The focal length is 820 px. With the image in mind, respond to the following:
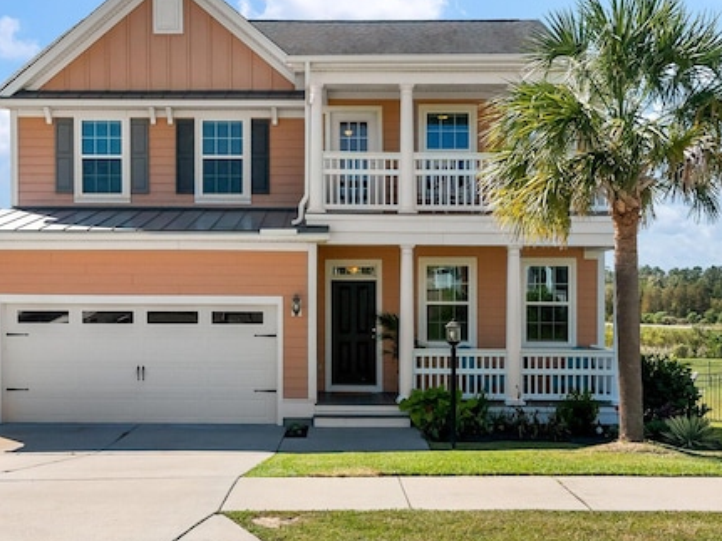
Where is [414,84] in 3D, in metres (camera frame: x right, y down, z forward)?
(0.92, -3.19, 13.91)

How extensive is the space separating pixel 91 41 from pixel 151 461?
31.1 ft

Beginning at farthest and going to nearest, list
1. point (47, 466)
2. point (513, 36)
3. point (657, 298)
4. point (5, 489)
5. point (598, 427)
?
point (657, 298) > point (513, 36) > point (598, 427) > point (47, 466) > point (5, 489)

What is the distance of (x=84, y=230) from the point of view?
1395 cm

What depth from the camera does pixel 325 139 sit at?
15.7 meters

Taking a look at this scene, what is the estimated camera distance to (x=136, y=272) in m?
14.0

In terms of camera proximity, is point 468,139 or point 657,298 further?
point 657,298

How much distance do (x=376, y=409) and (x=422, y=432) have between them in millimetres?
1082

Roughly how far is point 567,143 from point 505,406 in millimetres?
5133

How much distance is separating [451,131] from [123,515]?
10.7 metres

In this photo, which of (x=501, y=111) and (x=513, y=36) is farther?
(x=513, y=36)

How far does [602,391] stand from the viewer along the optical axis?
14613mm

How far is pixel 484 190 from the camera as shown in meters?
14.5

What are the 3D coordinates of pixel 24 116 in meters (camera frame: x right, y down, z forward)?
(-6.73, -3.08, 16.01)

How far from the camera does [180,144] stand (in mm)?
16109

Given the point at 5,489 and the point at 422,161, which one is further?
the point at 422,161

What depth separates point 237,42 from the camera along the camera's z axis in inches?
642

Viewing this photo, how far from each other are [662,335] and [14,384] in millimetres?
31311

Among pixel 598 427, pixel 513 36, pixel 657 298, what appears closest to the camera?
pixel 598 427

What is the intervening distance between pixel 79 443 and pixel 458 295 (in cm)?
752

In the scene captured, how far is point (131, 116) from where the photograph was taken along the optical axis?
16.0 metres

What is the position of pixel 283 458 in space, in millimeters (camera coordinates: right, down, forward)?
(-999, 2419, 10626)

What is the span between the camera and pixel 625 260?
11.4 meters
